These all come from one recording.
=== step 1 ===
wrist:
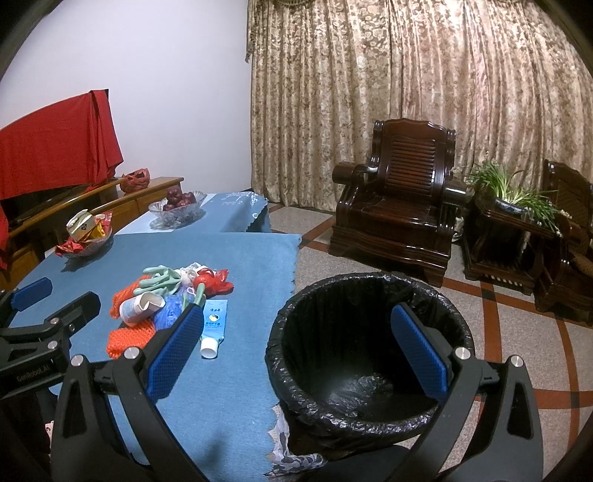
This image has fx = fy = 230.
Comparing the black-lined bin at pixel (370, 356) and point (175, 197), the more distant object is point (175, 197).
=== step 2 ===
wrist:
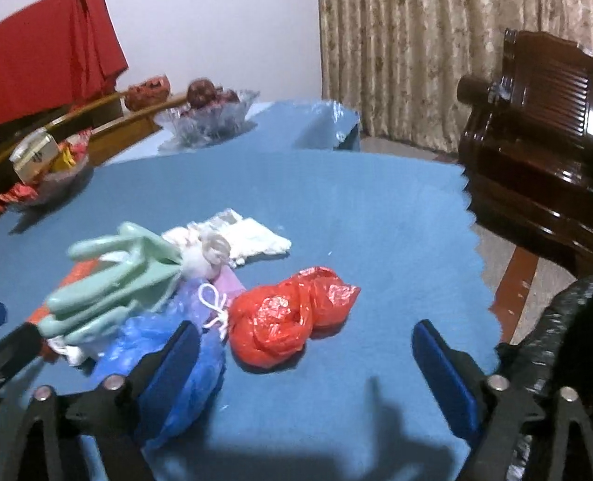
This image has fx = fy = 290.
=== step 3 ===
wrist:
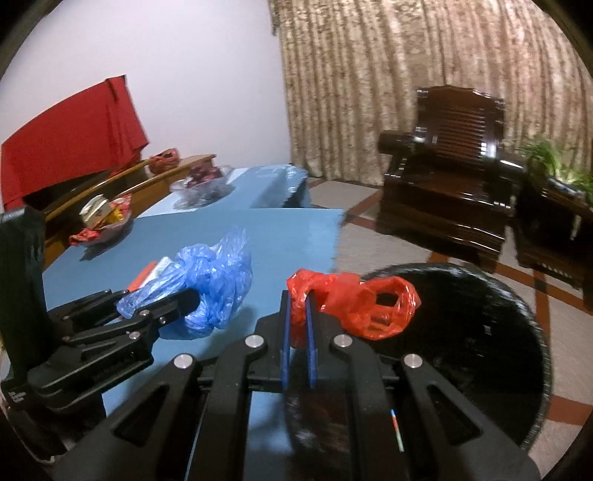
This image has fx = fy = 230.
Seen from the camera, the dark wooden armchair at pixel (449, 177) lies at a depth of 1.19 metres.
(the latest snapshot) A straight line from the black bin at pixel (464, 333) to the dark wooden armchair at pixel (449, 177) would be 1.30 metres long.
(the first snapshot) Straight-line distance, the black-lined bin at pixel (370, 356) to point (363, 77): 2.14 metres.
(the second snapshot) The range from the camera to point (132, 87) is 1.09 metres.
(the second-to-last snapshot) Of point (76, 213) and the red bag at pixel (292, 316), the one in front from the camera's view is the red bag at pixel (292, 316).
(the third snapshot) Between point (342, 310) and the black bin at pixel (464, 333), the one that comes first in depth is point (342, 310).
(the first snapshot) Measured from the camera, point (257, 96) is 2.29 metres away.
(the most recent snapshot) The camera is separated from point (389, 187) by 1.19 metres.
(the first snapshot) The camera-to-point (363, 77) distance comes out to 1.59 metres.
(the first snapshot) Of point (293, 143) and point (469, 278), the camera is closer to point (469, 278).
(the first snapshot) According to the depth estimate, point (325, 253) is 1.60 metres from the camera.
